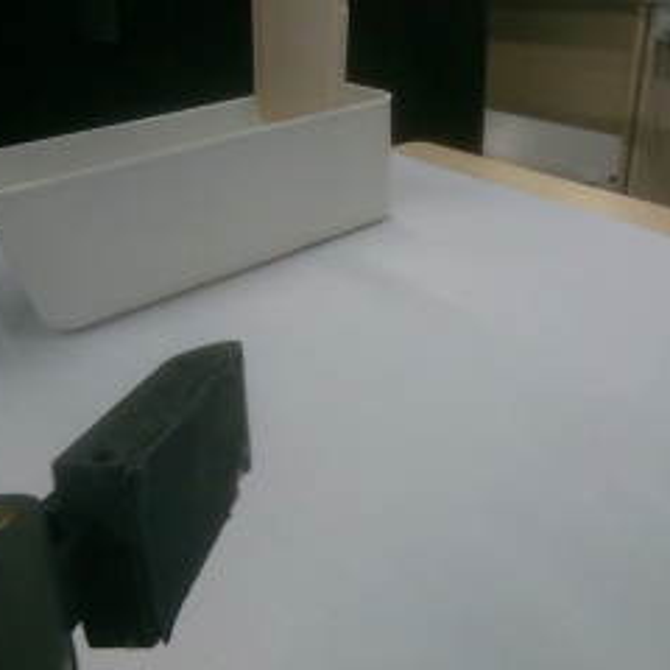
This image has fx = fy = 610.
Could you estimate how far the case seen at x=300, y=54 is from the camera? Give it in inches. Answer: 18 in
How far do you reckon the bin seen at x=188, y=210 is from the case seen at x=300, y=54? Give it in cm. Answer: 16 cm
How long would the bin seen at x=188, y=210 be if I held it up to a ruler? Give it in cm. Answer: 26 cm
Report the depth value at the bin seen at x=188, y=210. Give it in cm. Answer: 38 cm
